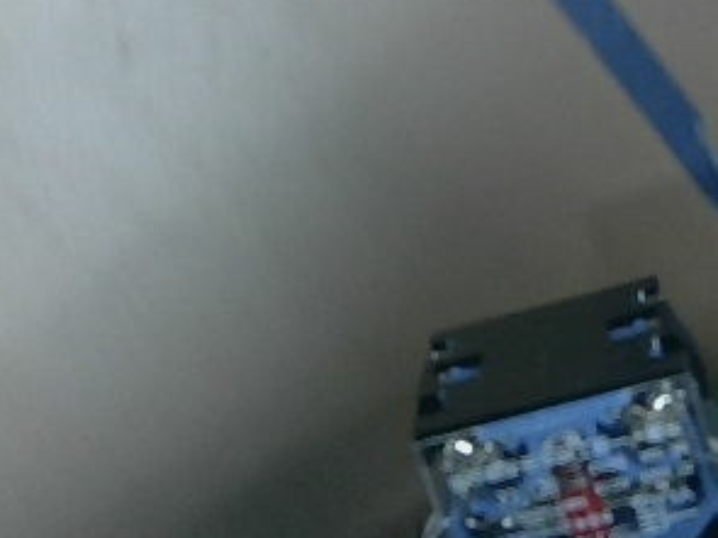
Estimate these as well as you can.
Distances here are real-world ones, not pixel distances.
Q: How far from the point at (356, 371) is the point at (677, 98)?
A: 98 mm
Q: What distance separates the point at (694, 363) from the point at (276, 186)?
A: 130 mm
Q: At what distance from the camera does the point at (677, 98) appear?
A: 228 mm
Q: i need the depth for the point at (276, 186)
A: 254 mm
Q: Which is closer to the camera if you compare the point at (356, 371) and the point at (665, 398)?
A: The point at (665, 398)
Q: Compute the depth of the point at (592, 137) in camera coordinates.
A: 235 mm
